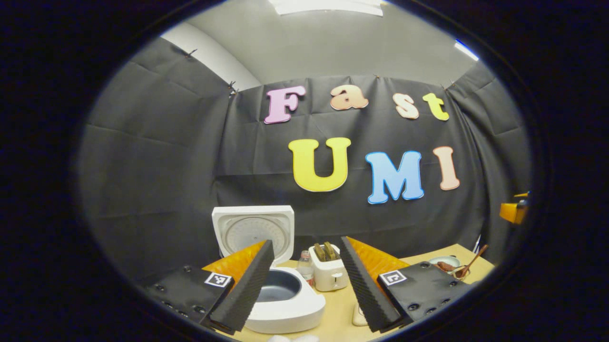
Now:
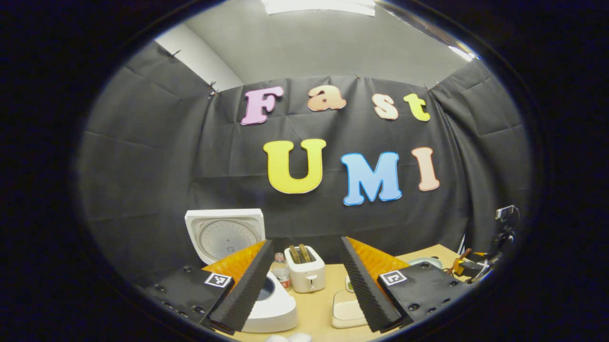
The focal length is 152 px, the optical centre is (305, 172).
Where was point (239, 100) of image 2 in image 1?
[260, 99]
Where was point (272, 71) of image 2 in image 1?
[290, 71]
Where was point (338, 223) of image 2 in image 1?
[362, 222]
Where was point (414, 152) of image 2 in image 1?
[435, 151]
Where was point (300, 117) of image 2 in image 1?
[323, 116]
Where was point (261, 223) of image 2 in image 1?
[291, 220]
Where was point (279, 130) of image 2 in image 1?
[304, 129]
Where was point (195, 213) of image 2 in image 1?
[223, 210]
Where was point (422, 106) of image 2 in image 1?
[441, 106]
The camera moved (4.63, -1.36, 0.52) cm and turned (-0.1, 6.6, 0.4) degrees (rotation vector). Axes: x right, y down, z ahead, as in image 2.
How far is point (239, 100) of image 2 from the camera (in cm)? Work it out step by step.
Match in image 1: (260, 99)
Lens distortion: too large to triangulate
Depth ≈ 95.9 cm
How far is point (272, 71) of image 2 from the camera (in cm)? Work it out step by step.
Match in image 1: (290, 71)
Lens distortion: too large to triangulate
Depth ≈ 206.0 cm
